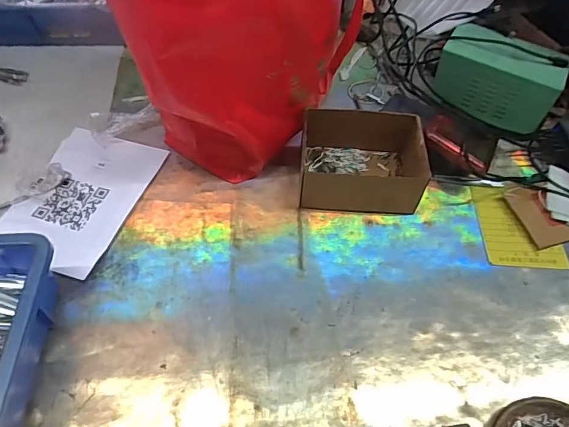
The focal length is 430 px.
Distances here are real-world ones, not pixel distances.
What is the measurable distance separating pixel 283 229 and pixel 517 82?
0.360 metres

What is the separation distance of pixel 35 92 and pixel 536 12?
32.26 inches

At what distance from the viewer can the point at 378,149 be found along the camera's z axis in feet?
2.021

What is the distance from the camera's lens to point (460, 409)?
43.1cm

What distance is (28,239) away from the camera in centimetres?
42.4

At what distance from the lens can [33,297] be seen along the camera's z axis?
399 mm

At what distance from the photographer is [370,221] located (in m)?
0.551

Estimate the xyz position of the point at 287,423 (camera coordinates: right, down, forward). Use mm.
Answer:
(3, 199, 413)

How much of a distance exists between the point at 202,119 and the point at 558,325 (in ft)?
1.498

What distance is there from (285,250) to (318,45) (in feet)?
0.764

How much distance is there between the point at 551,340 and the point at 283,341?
0.287 m

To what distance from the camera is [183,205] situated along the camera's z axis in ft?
1.815

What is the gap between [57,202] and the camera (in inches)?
21.42

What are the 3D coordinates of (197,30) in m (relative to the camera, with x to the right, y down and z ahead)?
(-0.080, -0.168, 0.400)

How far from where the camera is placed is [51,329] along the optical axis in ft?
1.478

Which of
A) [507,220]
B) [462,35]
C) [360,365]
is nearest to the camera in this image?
[360,365]

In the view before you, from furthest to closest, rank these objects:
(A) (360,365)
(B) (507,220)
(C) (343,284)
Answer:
(B) (507,220) > (C) (343,284) > (A) (360,365)

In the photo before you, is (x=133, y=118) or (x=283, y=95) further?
(x=133, y=118)

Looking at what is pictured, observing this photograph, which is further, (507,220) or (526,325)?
(507,220)

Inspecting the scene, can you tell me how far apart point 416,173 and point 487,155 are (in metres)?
0.110

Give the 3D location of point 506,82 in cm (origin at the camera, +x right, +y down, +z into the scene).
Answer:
(29.2, -17.3, 57.5)

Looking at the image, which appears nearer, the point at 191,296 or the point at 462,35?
the point at 191,296

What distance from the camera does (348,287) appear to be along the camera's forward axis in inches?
19.56
